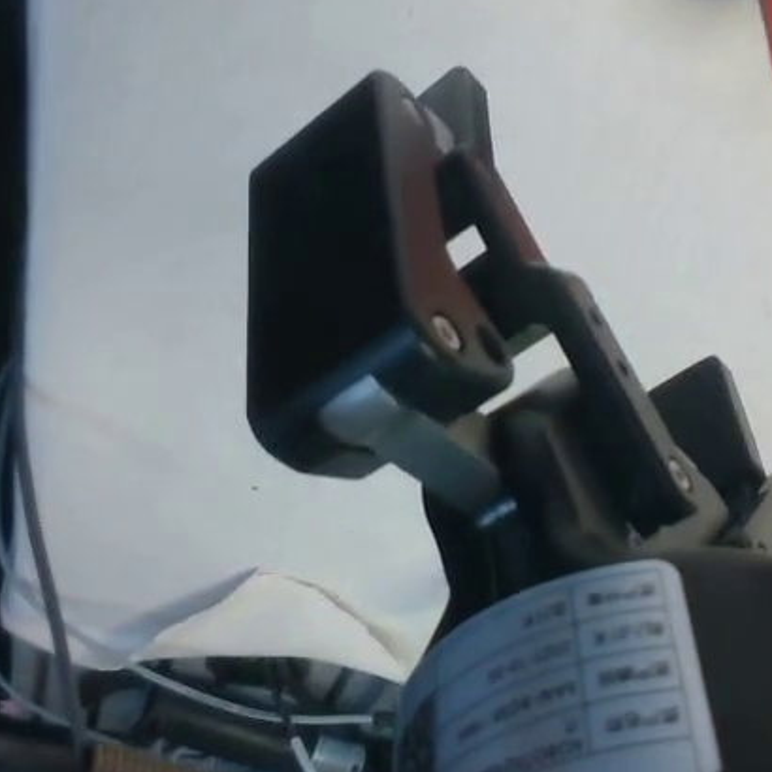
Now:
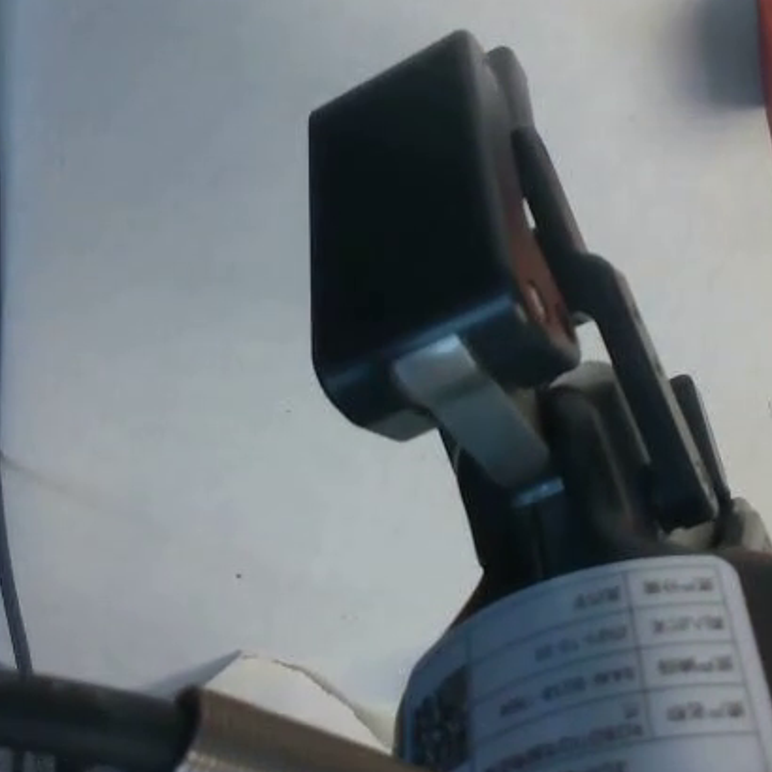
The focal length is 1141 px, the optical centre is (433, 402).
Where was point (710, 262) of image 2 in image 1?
[706, 151]
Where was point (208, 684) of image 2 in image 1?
[226, 602]
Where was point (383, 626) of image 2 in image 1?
[394, 540]
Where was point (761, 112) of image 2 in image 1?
out of view
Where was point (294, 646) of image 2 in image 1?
[309, 562]
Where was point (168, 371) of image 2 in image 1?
[186, 273]
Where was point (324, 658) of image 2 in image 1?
[338, 574]
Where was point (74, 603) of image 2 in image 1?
[97, 519]
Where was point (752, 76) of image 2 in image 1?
out of view
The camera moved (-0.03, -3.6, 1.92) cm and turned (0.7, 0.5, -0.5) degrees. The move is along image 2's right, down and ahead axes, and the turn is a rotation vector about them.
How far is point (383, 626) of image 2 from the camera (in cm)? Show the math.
Same point in image 1: (394, 540)
Lens distortion: small
Without the rotation = (394, 540) rotated by (-0.7, -0.5, 0.5) degrees = (383, 554)
Parallax in y = 554 − 626 = -72 px
Pixels from centre = 554 − 402 = 152 px
Depth = (focal length × move down − pixels from centre × move ahead) / parallax = (1141 × (-3.6) − 152 × 1.92) / (-72) = (-4107.6 − 291.84) / (-72) = -4399.44 / (-72) = 61.1 cm
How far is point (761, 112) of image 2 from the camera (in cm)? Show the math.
Same point in image 1: out of view, so can't triangulate
Depth by eye ≈ 34.9 cm
